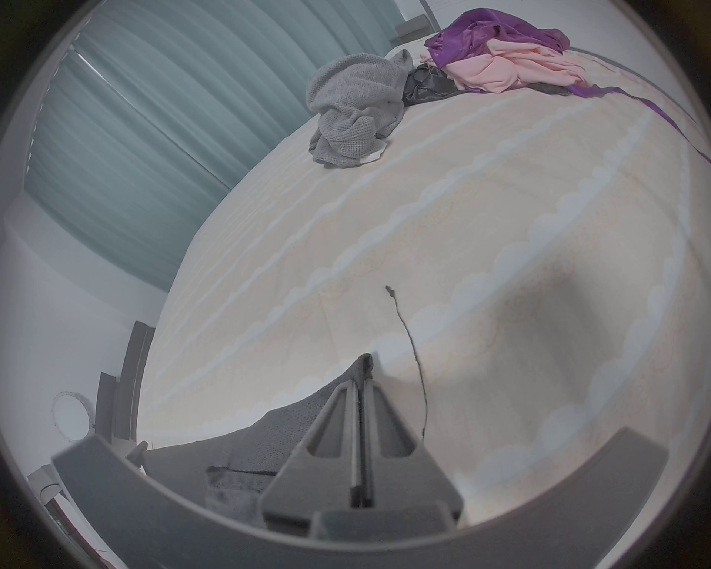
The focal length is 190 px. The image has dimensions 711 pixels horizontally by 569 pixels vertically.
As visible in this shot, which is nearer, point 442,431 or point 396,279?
point 442,431

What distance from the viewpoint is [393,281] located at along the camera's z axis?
116 millimetres

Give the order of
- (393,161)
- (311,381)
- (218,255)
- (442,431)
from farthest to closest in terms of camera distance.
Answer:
(218,255)
(393,161)
(311,381)
(442,431)

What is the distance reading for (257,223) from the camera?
30.1cm

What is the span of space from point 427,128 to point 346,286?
21.3 centimetres

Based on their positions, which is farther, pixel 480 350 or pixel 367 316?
pixel 367 316

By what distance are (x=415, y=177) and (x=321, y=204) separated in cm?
10.8

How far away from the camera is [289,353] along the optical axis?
13.3 cm

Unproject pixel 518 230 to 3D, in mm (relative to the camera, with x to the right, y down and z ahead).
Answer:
(92, -31, 86)

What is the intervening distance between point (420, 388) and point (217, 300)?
300 mm

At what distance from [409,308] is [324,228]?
0.387 ft

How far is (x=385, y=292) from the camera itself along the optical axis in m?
0.115

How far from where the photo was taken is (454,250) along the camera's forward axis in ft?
0.337

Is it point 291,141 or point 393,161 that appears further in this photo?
point 291,141

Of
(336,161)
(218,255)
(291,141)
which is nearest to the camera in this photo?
(336,161)

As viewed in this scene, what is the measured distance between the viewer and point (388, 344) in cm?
10.0

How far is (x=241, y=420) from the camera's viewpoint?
4.97 inches

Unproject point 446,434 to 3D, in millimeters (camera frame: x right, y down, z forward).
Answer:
(40, 65, 66)

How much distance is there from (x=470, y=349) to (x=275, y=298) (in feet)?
0.522

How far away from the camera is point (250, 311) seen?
0.611ft

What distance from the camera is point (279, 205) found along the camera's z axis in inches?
11.22

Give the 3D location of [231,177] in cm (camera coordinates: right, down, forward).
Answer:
(-91.1, -78.8, 114.2)

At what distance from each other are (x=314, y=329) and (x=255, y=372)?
0.233 feet
